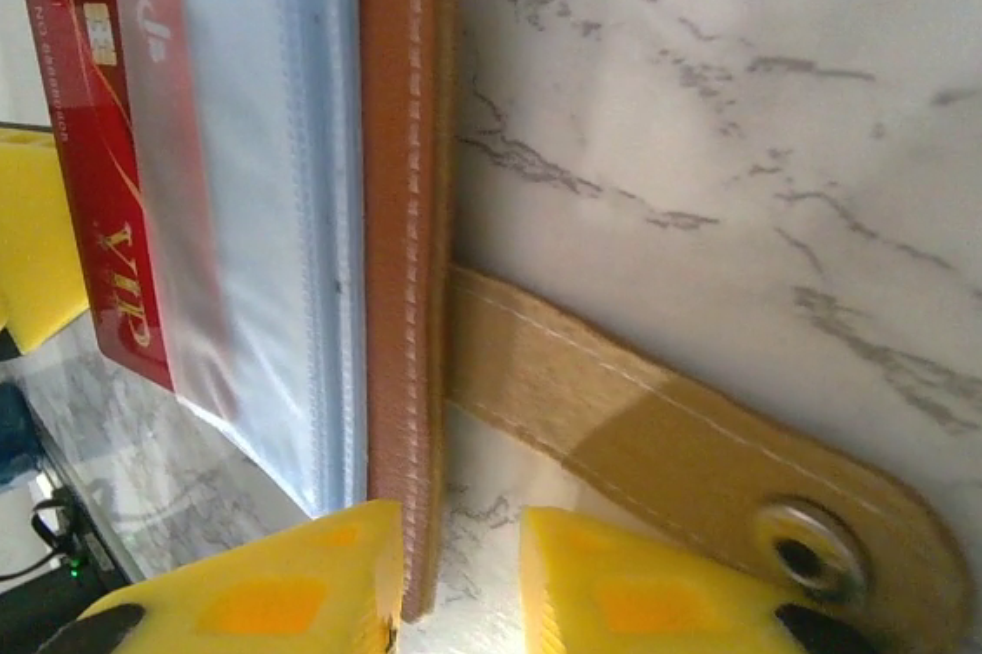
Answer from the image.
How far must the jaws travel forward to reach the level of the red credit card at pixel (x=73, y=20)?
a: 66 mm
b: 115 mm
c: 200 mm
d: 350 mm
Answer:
a
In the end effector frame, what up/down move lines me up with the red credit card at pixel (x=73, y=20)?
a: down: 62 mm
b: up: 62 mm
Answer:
b
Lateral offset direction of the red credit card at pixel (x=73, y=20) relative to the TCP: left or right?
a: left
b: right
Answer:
a
